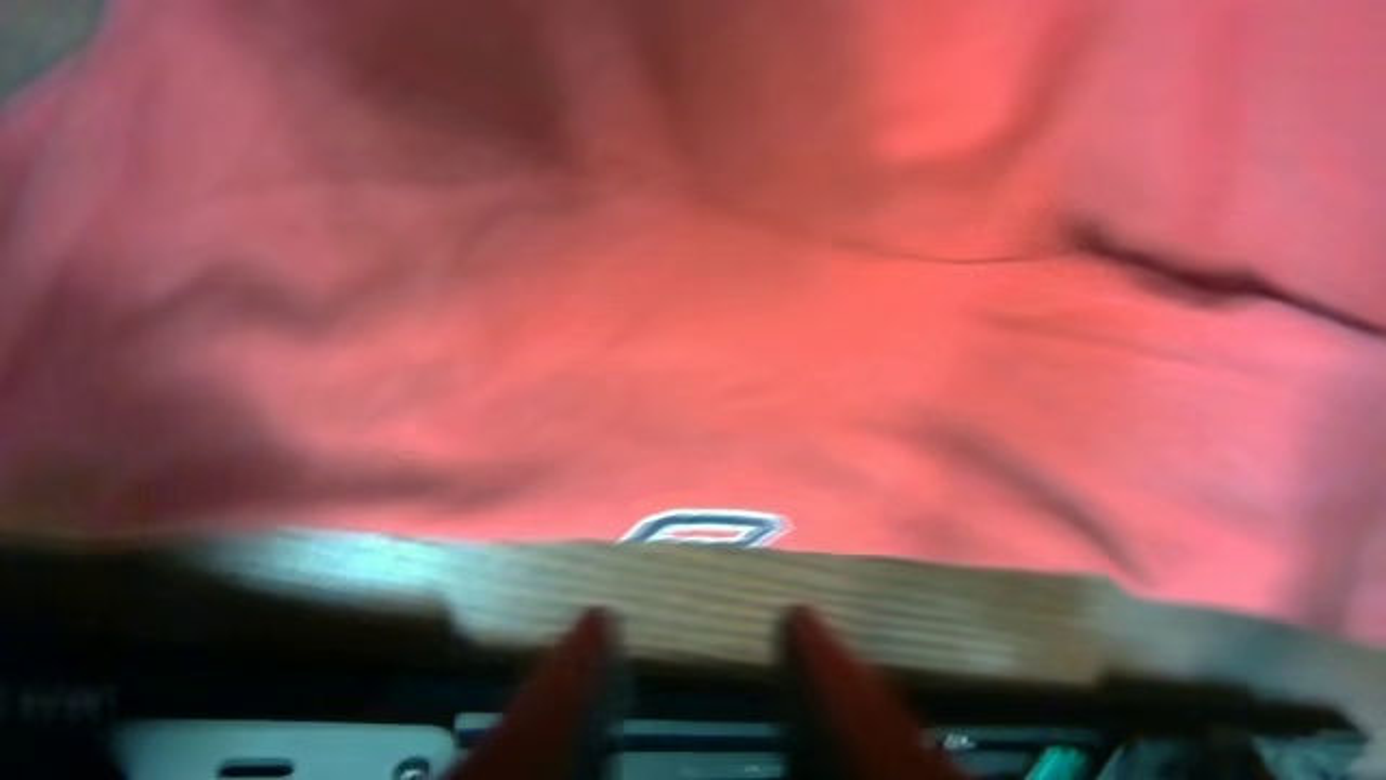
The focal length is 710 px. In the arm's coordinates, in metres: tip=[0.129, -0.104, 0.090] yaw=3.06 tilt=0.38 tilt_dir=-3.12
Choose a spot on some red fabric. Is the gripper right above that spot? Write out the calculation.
Red fabric: at (527, 269)
Spot straight below the gripper: (552, 378)
Gap right in the image ~ -0.003 m
Gap up in the image ~ 0.029 m
Image right, in the arm's axes = (cos(yaw), sin(yaw)) = (cos(3.06), sin(3.06)) = (-0.997, 0.082)
Image up, in the arm's axes = (-sin(yaw), cos(yaw)) = (-0.082, -0.997)
Move = gap right * image right + gap up * image up = -0.003 * (-0.997, 0.082) + 0.029 * (-0.082, -0.997) = (0.001, -0.029) m
New position = tip + move = (0.129, -0.104) + (0.001, -0.029) = (0.130, -0.133) m
Distance to move = sqrt(0.001**2 + (-0.029)**2) = 0.029 m
Lined up (within 0.02 m)? 0.029 >= 0.02, so no
